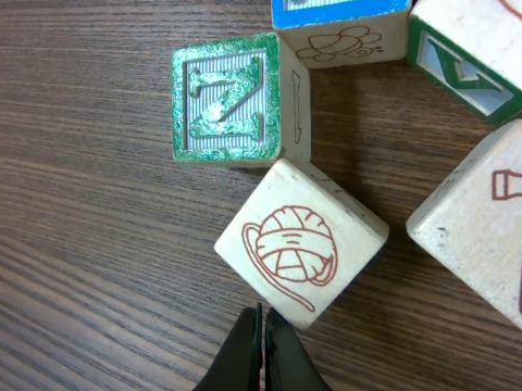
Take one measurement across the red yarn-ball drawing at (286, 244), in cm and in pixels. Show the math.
True size ≈ 2.2 cm
Edges: (255, 224), (334, 276)
Size in the image = √((334 − 255)² + (276 − 224)²) = 95 px
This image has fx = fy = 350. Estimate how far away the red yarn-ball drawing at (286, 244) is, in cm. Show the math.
Distance from the camera = focal length × true size / size in the image = 350 × 2.2 / 95 = 8.1 cm
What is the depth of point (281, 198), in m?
0.081
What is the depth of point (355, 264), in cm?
7.6
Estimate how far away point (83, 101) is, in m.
0.143
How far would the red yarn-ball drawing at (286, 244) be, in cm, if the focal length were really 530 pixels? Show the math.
Distance from the camera = focal length × true size / size in the image = 530 × 2.2 / 95 = 12.3 cm
